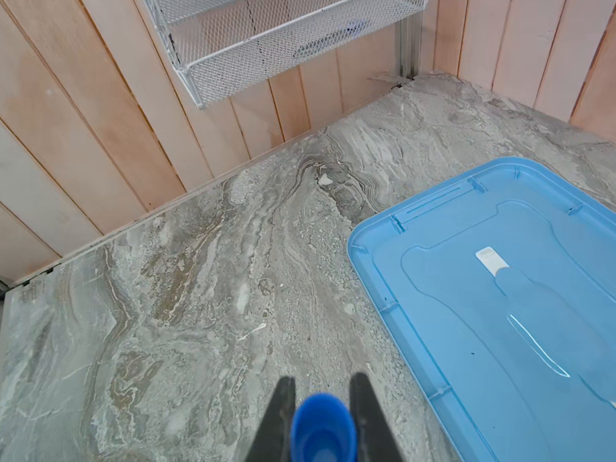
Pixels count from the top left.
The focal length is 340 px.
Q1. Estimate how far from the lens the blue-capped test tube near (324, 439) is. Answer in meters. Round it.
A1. Somewhere near 0.07 meters.

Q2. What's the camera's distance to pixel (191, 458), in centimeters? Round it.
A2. It's about 28 centimeters away.

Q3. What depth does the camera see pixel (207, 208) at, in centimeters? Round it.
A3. Close to 46 centimeters.

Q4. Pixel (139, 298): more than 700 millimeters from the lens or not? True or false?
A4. False.

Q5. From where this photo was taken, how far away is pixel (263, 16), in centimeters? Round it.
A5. Pixel (263, 16) sits about 44 centimeters away.

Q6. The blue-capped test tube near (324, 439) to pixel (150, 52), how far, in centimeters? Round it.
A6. My estimate is 48 centimeters.

